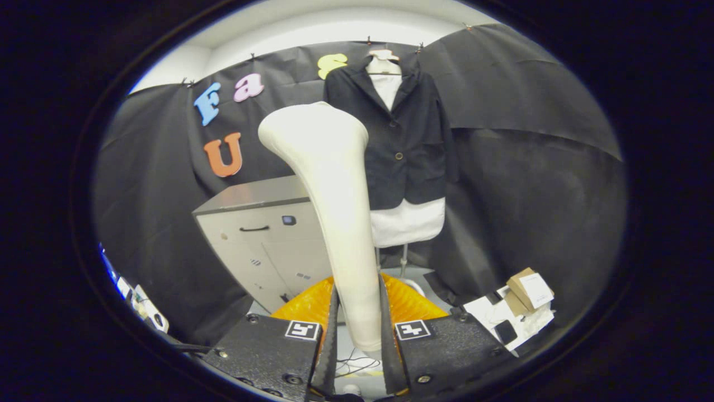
**Question:** Camera distance of the spot at (456, 256)? [cm]
**Answer:** 59.9cm

**Question:** The spot at (375, 220) — depth? [cm]
**Answer:** 33.2cm

**Question:** Pick the nearer of the spot at (395, 300) and the spot at (400, 156).
**Answer:** The spot at (395, 300)

**Question:** Tell me if the spot at (234, 171) is farther away than the spot at (370, 83). Write 1 for yes and 0 for no.
**Answer:** 1

**Question:** How far away from the viewer does the spot at (470, 183) sit? [cm]
**Answer:** 56.3cm

